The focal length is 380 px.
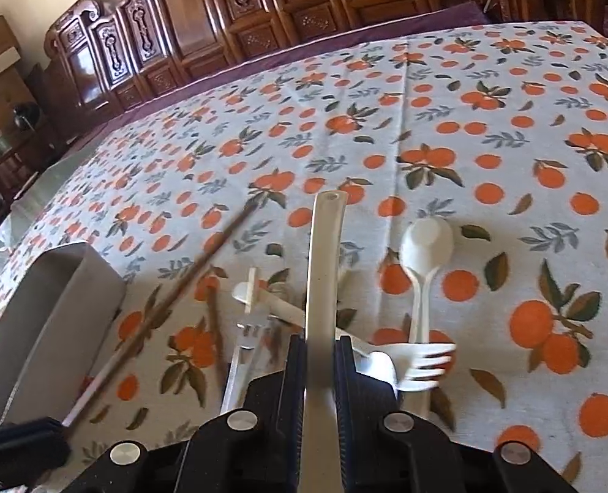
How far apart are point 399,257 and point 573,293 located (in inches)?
4.18

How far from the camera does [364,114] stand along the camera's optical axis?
0.366m

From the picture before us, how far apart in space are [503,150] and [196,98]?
0.595 m

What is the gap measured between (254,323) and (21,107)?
80.90 inches

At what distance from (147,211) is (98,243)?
0.078 m

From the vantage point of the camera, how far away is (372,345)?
0.601ft

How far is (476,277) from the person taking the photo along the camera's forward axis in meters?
0.192

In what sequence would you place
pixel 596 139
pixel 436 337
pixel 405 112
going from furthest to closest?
pixel 405 112 → pixel 596 139 → pixel 436 337

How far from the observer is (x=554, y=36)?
372 millimetres

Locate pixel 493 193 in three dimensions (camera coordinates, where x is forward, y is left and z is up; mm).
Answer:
(229, -127, 36)

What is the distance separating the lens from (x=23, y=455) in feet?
0.336

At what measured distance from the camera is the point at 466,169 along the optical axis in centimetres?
25.5

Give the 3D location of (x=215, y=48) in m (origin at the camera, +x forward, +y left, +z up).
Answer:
(1.260, 0.338, 0.747)

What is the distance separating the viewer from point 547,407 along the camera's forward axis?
5.11 inches

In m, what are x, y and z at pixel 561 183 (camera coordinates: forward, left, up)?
(0.210, -0.174, 0.044)

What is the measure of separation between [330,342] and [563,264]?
14.5 centimetres

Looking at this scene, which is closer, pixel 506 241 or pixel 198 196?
pixel 506 241

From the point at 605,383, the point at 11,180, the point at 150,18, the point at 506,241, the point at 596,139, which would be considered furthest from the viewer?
the point at 11,180

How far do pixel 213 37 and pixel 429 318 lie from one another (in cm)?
139.4

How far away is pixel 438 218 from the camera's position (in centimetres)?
22.1

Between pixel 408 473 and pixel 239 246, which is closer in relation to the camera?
pixel 408 473

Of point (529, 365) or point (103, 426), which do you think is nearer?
point (529, 365)

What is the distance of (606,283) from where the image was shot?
153 millimetres
